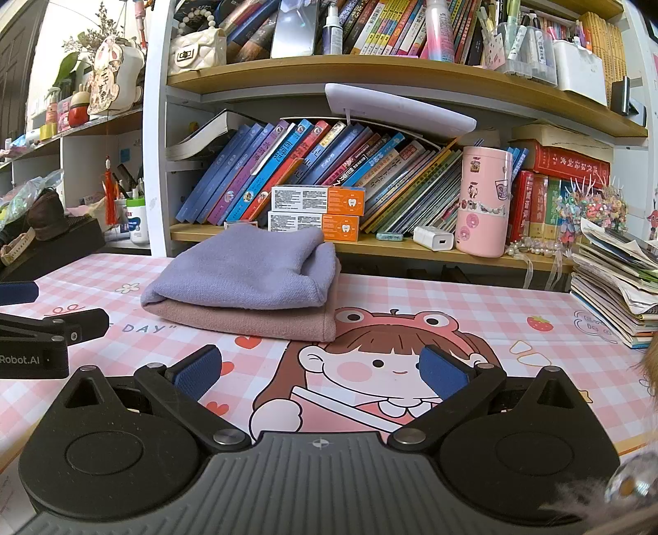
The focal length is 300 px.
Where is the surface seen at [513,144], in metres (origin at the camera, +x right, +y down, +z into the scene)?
(0.410, -0.269, 0.505)

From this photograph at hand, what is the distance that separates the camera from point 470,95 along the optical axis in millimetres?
428

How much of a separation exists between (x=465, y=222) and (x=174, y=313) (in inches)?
16.05

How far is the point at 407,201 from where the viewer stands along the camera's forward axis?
489 mm

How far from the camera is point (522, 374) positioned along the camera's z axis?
0.714 ft

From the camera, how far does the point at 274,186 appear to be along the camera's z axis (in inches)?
20.17

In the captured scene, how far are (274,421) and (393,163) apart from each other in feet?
1.425

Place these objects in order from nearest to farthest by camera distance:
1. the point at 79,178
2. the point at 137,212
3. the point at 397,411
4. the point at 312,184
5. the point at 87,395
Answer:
the point at 87,395, the point at 397,411, the point at 312,184, the point at 137,212, the point at 79,178

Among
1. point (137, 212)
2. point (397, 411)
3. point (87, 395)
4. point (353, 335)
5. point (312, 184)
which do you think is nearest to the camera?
point (87, 395)

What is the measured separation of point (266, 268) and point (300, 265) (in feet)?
0.124

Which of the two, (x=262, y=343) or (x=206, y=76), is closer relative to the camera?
(x=262, y=343)

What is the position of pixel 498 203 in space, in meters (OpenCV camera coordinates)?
(0.262, -0.102, 0.382)

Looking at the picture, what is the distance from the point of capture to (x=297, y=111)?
0.542 metres

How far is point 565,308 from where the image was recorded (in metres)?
0.334

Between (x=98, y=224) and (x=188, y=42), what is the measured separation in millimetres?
444

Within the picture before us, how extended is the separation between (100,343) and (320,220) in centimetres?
35.0

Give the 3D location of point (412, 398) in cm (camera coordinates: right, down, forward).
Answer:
(7.0, 9.2, 20.6)

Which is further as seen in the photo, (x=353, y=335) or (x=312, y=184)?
(x=312, y=184)

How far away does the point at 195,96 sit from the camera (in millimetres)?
514

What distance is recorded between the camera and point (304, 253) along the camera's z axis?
0.341 metres

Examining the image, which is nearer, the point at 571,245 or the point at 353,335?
the point at 353,335

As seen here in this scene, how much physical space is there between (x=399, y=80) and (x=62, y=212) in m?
0.701

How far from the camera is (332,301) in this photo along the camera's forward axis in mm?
281
